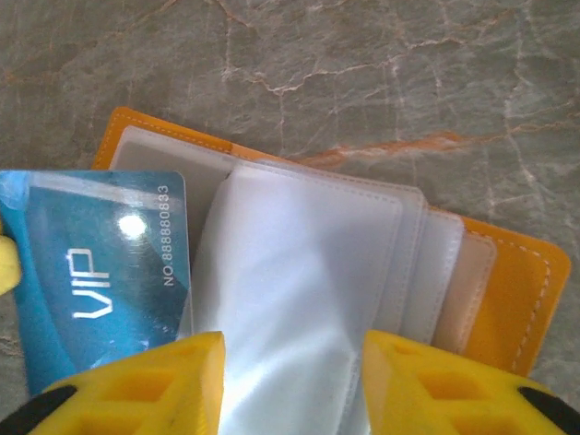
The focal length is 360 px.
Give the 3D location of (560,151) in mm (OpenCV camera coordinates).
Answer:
(68, -17, 89)

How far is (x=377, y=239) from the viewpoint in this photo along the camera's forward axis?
3.75 inches

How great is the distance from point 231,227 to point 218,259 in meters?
0.010

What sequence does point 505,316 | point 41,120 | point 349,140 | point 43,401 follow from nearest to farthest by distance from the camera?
point 43,401 < point 505,316 < point 349,140 < point 41,120

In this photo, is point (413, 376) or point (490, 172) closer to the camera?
point (413, 376)

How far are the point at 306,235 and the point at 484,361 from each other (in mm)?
55

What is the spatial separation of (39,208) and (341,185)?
8.2 centimetres

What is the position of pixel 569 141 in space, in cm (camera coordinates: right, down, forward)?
(7.0, -1.9, 8.9)

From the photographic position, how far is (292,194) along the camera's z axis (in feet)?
0.331

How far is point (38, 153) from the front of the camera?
0.584ft

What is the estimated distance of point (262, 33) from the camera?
5.27 inches

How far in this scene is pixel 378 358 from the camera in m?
0.080

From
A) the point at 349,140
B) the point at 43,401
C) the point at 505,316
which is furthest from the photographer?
the point at 349,140

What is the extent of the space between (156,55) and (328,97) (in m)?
0.086

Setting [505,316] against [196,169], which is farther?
[196,169]

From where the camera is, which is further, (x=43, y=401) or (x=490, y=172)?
(x=490, y=172)

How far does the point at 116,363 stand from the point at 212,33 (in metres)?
0.126

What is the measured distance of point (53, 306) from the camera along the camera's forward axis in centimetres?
10.2

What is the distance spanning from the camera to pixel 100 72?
16.9cm

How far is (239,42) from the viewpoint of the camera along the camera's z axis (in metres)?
0.138

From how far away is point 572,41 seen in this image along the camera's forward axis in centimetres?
9.2

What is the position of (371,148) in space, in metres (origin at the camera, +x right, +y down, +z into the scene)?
(0.025, -0.021, 0.109)

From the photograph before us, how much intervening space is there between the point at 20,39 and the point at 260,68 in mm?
165
